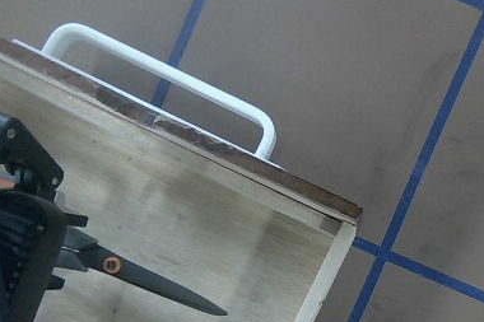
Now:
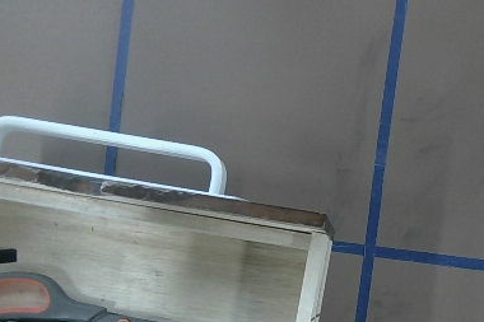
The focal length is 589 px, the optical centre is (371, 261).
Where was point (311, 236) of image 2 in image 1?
[341, 224]
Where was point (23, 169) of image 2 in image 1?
[84, 81]
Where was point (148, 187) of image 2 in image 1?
[200, 133]
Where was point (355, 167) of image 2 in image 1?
[393, 170]
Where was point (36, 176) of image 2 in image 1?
[95, 91]
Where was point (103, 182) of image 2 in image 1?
[158, 116]
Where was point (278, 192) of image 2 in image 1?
[311, 172]
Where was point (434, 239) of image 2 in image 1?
[448, 260]
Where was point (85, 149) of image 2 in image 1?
[138, 77]
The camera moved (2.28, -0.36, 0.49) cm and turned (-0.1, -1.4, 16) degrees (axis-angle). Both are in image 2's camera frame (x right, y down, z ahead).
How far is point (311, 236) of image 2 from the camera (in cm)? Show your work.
In image 1: (341, 224)
Lens distortion: small
With the camera's turn undone = (341, 224) rotated by (0.1, 1.4, -16) degrees = (346, 231)
Disparity in x = 346 - 311 = 35 px
Pixels from centre = 346 - 371 = -25 px
Depth = (focal length * move right - pixels from centre * move ahead) / disparity = (589 * 2.28 - (-25) * 0.49) / 35 = (1342.92 - (-12.25)) / 35 = 1355.17 / 35 = 38.7 cm
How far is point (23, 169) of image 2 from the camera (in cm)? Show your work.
In image 1: (84, 81)
Lens distortion: small
With the camera's turn undone = (84, 81) rotated by (0.1, 1.4, -16) degrees = (63, 165)
Disparity in x = 63 - 23 = 40 px
Pixels from centre = 63 - 371 = -308 px
Depth = (focal length * move right - pixels from centre * move ahead) / disparity = (589 * 2.28 - (-308) * 0.49) / 40 = (1342.92 - (-150.92)) / 40 = 1493.84 / 40 = 37.3 cm
